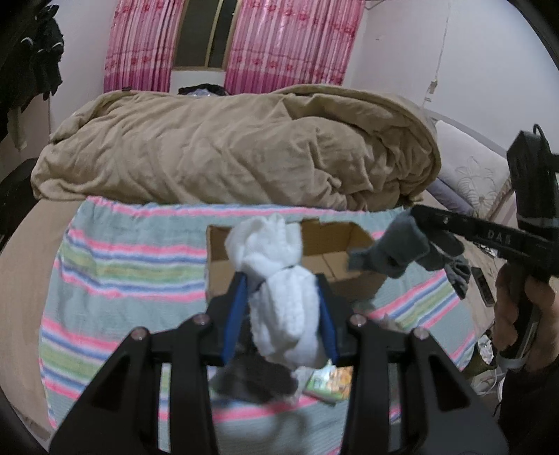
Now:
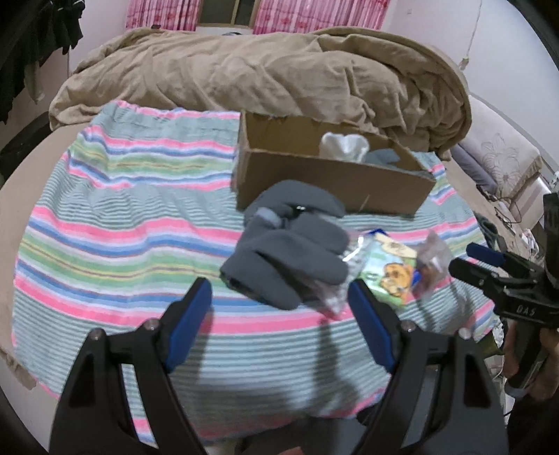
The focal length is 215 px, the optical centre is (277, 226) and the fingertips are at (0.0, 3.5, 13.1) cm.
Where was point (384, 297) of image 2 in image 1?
[329, 395]
